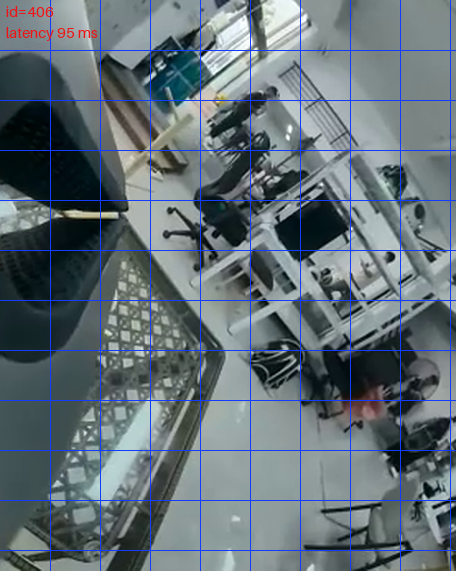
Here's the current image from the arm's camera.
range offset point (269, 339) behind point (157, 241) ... 2.4 feet
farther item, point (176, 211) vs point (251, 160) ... point (176, 211)
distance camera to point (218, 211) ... 6.6 feet
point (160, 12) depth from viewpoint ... 6.1 feet
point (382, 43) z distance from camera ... 5.0 feet
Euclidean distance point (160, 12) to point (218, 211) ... 9.3 feet
